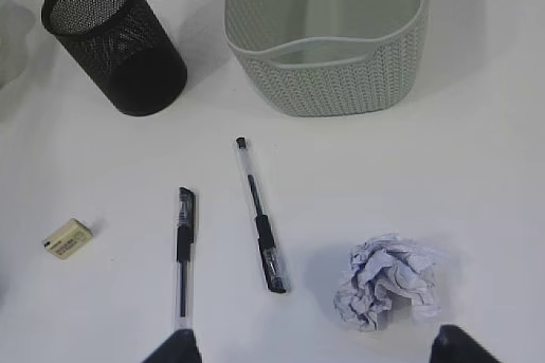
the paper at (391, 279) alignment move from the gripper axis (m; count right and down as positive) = 0.054, 0.091
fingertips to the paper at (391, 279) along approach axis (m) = 0.188
